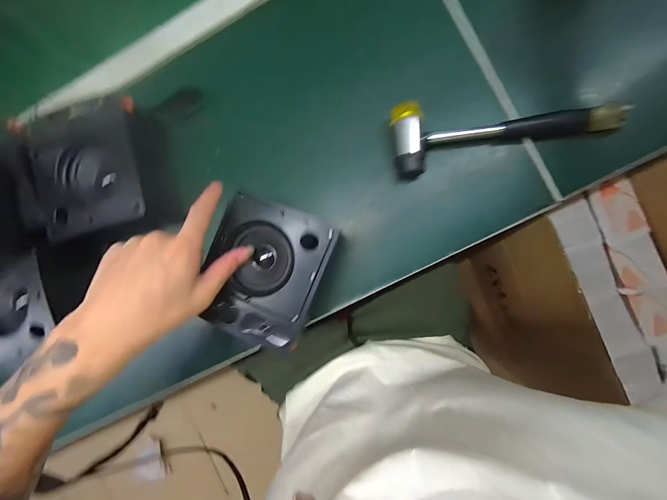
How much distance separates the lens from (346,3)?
1.322ft

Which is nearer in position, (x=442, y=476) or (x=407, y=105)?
(x=442, y=476)

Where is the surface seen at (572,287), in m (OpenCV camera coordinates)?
(0.388, 0.061, 0.457)

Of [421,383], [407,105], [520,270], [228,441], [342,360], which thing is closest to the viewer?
[407,105]

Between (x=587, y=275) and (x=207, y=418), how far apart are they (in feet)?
4.328

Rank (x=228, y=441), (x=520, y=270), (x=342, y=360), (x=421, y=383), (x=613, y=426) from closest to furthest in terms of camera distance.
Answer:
(x=613, y=426) < (x=421, y=383) < (x=342, y=360) < (x=520, y=270) < (x=228, y=441)

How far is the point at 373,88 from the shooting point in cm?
44.2

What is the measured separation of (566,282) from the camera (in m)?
0.465

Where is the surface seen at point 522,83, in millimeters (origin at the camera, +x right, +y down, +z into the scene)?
(286, -252, 428)

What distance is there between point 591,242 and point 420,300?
0.411 meters

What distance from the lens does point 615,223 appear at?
58.8 cm

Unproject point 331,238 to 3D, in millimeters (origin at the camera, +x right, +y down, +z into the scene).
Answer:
(-2, -12, 280)

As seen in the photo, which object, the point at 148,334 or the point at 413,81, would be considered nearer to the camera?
the point at 148,334

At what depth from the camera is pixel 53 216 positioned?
1.021 ft

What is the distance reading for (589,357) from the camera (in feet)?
1.528

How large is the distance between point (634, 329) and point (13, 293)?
3.440 feet

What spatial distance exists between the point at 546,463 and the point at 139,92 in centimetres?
53.4

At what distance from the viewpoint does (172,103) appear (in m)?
0.350

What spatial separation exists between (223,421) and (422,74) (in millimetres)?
1285

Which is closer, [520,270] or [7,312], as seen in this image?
[7,312]

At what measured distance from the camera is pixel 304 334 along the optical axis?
1.836 ft

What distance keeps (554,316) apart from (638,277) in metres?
0.233

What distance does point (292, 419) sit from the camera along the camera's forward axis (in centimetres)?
44.8
